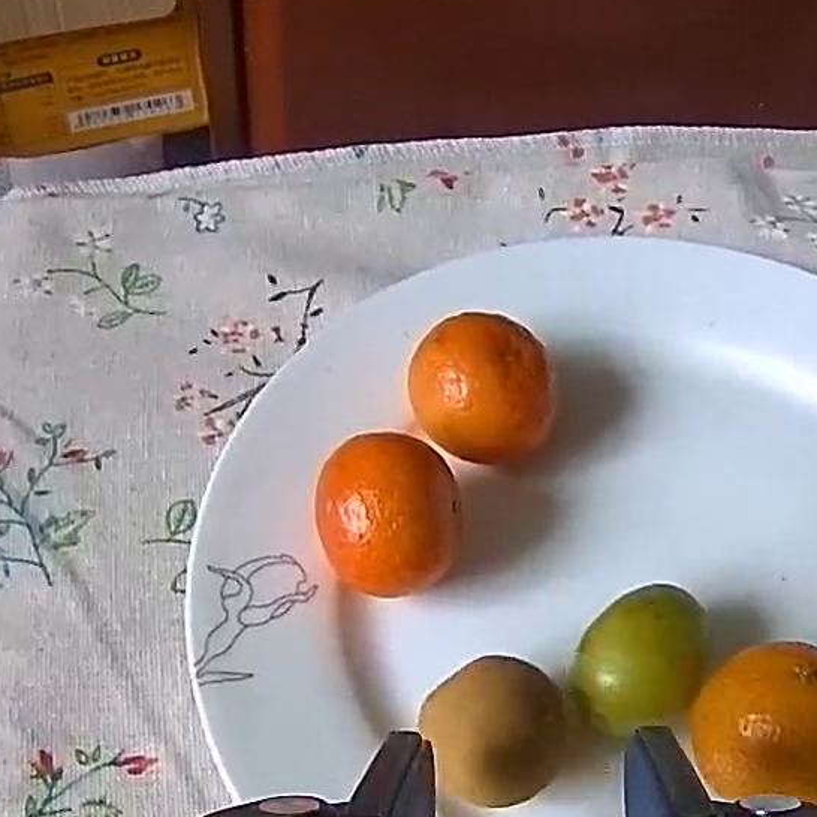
greater camera distance (the small orange at pixel column 386, row 491, the white plate): the white plate
width across the small orange at pixel column 386, row 491: 3 cm
distance between the small orange at pixel column 386, row 491 and the white plate at pixel column 769, row 445: 10 cm
